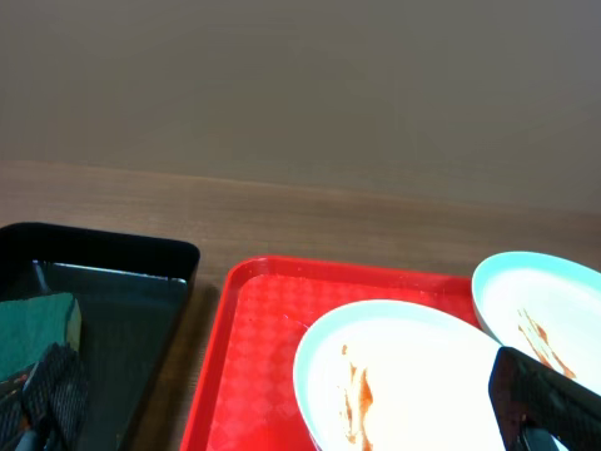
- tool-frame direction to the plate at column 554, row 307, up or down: Down
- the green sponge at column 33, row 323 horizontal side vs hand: Left
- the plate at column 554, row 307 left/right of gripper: Right
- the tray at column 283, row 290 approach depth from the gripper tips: 10in
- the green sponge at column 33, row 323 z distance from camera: 11in
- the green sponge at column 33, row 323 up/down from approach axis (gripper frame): 4in down
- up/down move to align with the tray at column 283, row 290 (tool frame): 6in down
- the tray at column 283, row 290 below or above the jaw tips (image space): Above
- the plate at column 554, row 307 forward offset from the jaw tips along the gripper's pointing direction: 10in
